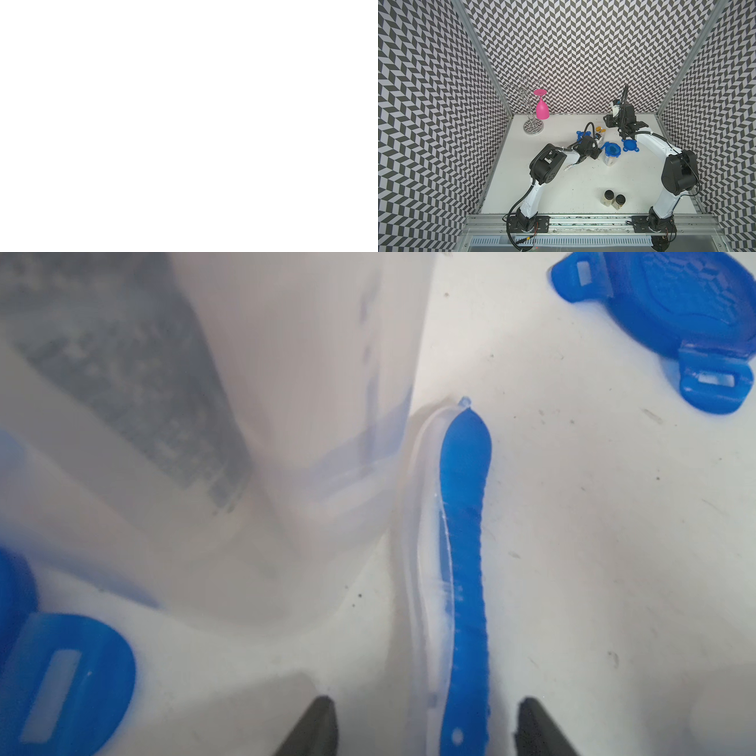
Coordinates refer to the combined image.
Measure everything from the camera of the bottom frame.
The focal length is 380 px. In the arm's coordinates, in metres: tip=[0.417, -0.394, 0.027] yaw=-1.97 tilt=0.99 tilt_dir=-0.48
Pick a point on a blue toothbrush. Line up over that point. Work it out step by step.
Blue toothbrush: pixel (465, 566)
Going straight down, the gripper lands at: (407, 709)
Gap right in the picture: about 0.016 m
Gap up in the picture: about 0.034 m
Picture right, in the arm's axes = (cos(yaw), sin(yaw)) = (cos(-1.97), sin(-1.97)) = (-0.389, -0.921)
Picture up, in the arm's axes = (-sin(yaw), cos(yaw)) = (0.921, -0.389)
Move = gap right * picture right + gap up * picture up = 0.016 * (-0.389, -0.921) + 0.034 * (0.921, -0.389) = (0.025, -0.028) m
Target = tip + move = (0.417, -0.394) + (0.025, -0.028) = (0.442, -0.422) m
Length of the move = sqrt(0.025^2 + (-0.028)^2) = 0.038 m
Lined up to begin with (within 0.02 m)? 0.038 >= 0.02, so no
